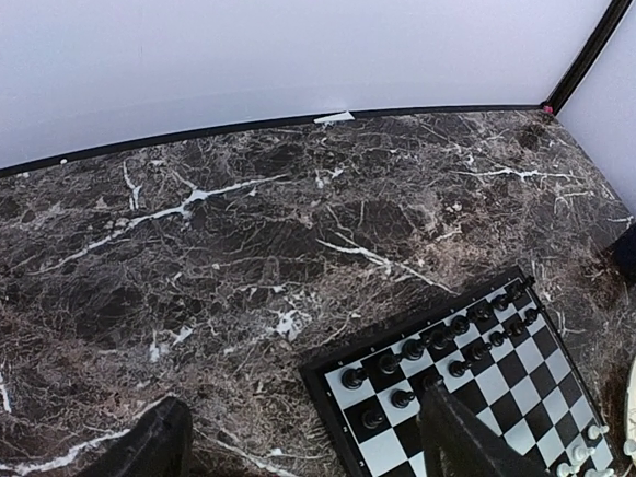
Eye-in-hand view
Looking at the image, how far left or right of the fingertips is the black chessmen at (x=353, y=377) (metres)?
right by 0.04 meters
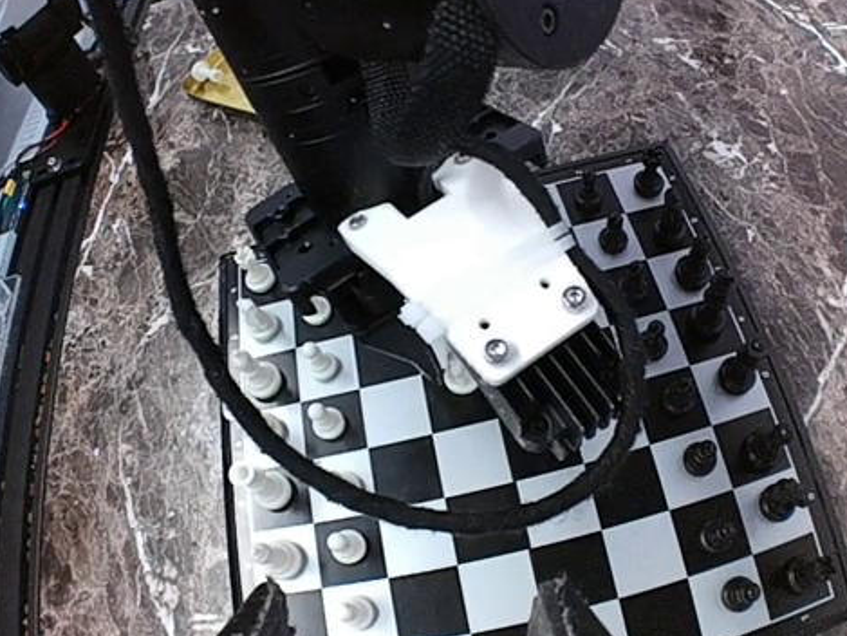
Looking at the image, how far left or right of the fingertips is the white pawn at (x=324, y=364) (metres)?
left by 0.04 meters
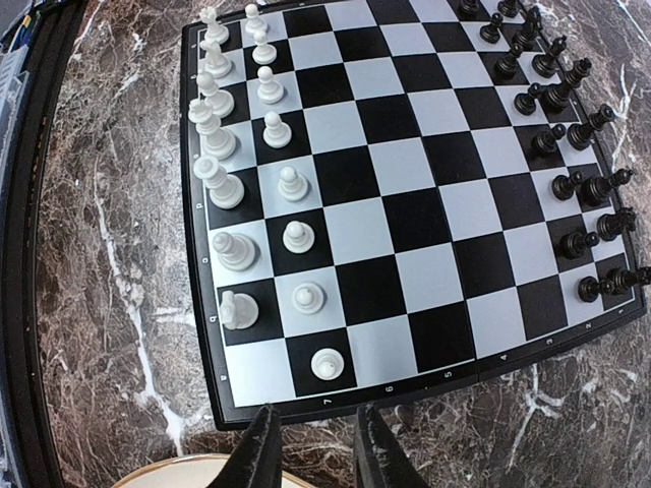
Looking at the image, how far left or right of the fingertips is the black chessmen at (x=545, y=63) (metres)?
right by 0.16 meters
